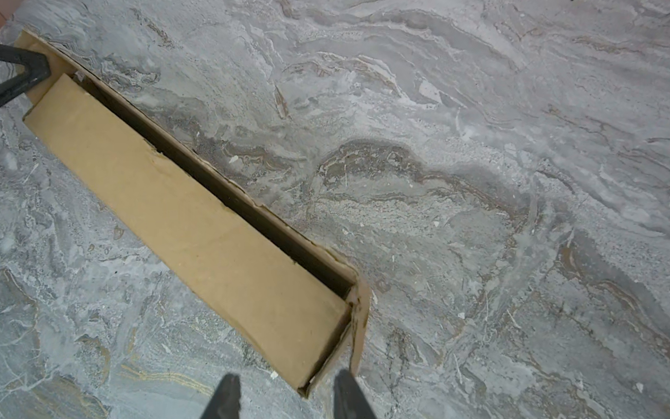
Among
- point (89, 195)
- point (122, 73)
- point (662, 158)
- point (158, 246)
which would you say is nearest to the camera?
point (158, 246)

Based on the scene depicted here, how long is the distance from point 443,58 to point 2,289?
58.7 cm

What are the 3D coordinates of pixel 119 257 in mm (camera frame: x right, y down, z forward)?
(-242, 51, 360)

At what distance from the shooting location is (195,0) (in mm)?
504

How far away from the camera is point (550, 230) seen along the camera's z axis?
38.2cm

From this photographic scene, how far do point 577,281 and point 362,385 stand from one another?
8.78 inches

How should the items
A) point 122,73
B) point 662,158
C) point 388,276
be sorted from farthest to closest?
point 122,73 > point 662,158 > point 388,276

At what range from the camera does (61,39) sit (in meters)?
0.477

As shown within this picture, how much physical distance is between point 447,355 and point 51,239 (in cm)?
44.2

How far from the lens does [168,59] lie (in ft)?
1.513

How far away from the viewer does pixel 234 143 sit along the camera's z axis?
413mm

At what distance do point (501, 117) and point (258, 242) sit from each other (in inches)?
13.93

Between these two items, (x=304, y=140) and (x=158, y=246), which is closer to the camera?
(x=158, y=246)

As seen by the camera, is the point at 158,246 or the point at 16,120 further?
the point at 16,120

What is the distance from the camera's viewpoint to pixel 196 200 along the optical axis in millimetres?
199

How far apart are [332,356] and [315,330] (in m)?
0.014

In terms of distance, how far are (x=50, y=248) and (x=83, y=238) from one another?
4.0 cm

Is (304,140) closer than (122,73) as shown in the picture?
Yes

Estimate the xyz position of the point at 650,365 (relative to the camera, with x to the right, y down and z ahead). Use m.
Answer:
(0.262, 0.122, 0.343)

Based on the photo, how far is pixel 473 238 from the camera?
14.89 inches

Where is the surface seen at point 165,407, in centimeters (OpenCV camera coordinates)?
(-16.0, 17.4, 31.3)

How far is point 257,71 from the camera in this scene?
454 millimetres

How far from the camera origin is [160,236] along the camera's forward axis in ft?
0.648
